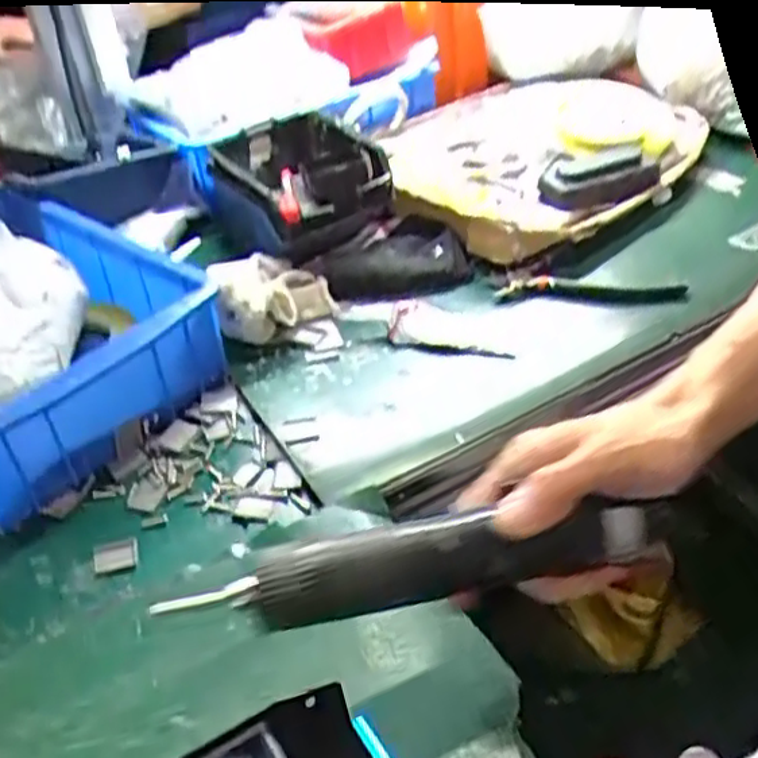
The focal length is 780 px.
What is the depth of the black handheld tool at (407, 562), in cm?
34.0
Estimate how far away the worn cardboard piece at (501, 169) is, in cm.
74.7
